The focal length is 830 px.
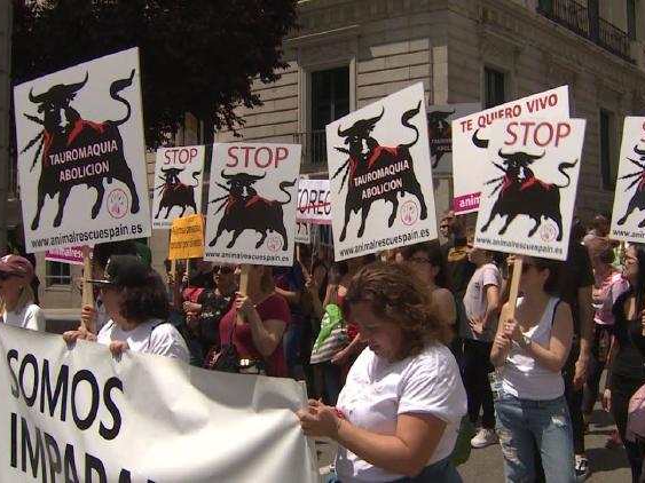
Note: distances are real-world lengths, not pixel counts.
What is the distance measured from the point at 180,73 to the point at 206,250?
12.0 m

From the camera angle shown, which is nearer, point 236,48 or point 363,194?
point 363,194

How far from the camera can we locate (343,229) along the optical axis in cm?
528

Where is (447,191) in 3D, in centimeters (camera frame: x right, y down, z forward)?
(280, -112, 1851)

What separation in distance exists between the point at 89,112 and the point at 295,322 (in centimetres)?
404

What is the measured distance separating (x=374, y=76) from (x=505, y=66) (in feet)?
12.0

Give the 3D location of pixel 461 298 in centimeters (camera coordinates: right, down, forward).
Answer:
(115, 47, 686)

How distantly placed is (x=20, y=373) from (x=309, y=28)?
18974 millimetres

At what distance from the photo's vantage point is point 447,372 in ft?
8.80

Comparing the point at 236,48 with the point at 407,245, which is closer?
the point at 407,245

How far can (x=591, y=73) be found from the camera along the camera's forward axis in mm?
25244

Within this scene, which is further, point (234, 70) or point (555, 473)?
point (234, 70)

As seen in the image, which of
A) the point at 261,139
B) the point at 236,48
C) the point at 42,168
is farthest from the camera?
the point at 261,139

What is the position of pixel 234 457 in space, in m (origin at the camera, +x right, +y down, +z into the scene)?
(-0.30, 0.73, 2.83)

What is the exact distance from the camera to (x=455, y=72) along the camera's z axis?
63.1ft

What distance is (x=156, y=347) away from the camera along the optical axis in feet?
11.6

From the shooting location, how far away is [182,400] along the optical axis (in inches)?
118

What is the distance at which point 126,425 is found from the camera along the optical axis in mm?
3145

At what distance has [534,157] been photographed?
422 cm

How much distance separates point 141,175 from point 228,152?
154 centimetres

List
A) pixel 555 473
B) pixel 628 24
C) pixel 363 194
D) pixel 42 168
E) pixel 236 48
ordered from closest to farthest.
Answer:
pixel 555 473 < pixel 42 168 < pixel 363 194 < pixel 236 48 < pixel 628 24

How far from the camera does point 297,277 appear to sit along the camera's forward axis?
7.99 m

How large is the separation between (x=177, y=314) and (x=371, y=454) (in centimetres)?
477
